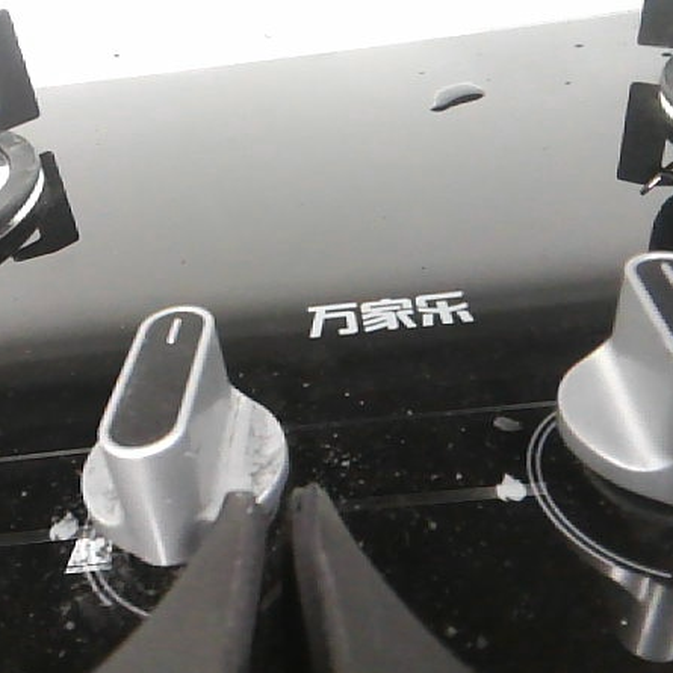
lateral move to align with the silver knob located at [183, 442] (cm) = left 1.5
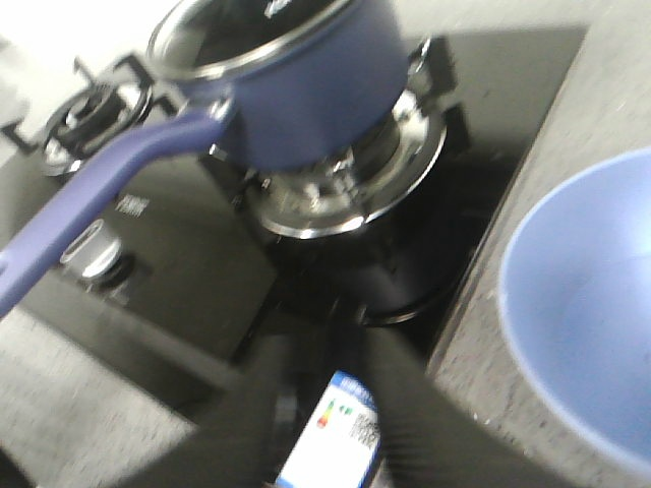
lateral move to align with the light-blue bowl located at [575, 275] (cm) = right 13.7
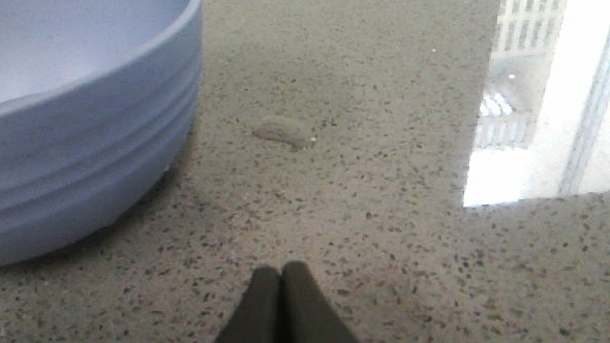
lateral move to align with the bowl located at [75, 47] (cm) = left 8.7
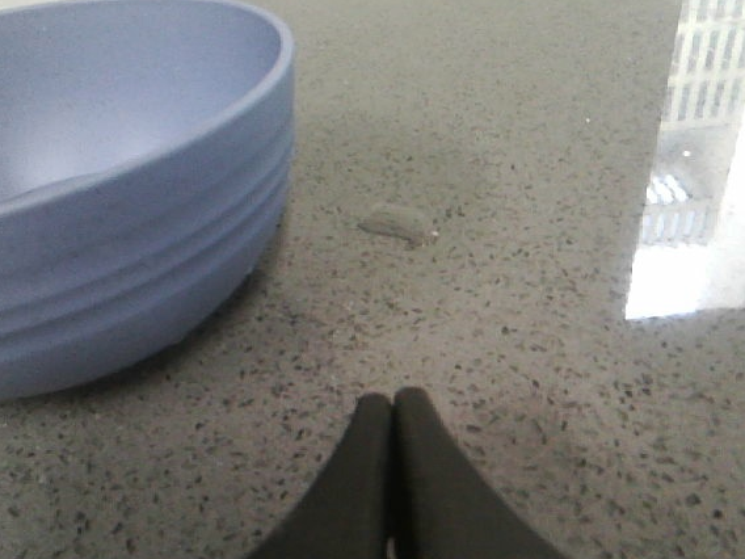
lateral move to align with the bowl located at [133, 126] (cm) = left 8.8
